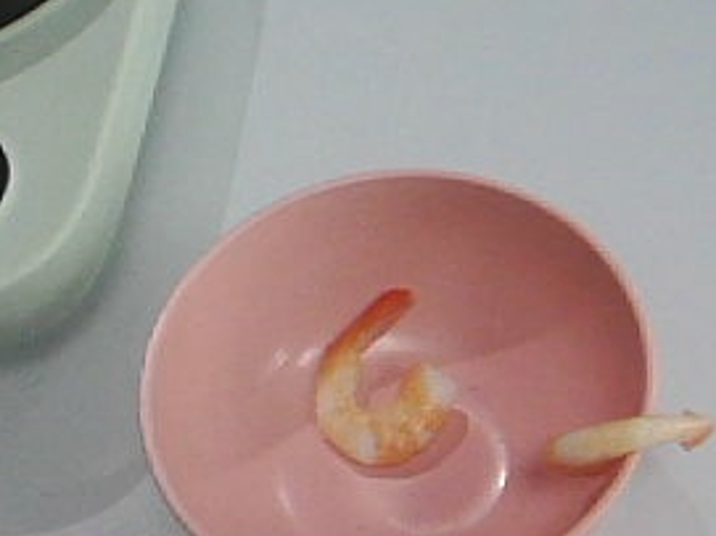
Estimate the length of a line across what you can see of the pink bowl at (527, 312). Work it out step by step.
True span ≈ 13.3 cm
Edges: (143, 392), (651, 392)
Span in the image = 651 - 143 = 508 px
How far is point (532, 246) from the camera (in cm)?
37.8
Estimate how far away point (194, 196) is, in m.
0.450
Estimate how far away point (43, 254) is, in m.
0.366
